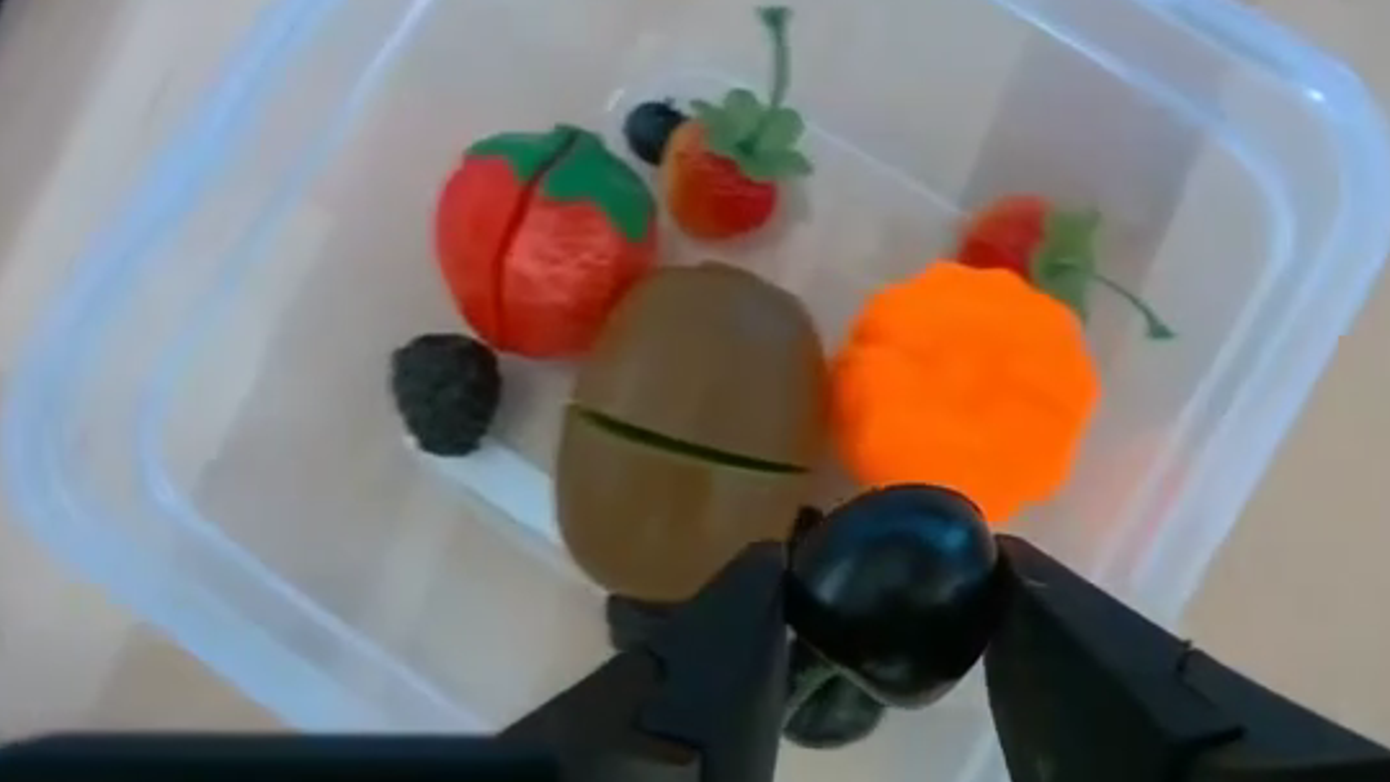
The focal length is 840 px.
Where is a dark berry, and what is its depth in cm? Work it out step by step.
Position in the image: (893, 584)
Edges: (831, 656), (979, 508)
Span in pixels = sqrt((979 - 831)**2 + (656 - 508)**2) = 209 px
Actual span ~ 2.3 cm
Depth = focal length * actual span / span in pixels = 840 * 2.3 / 209 = 9.2 cm
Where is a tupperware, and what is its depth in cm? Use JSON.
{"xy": [1267, 120], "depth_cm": 21.8}
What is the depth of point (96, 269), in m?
0.233
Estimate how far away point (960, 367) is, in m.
0.168
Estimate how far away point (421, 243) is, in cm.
23.2
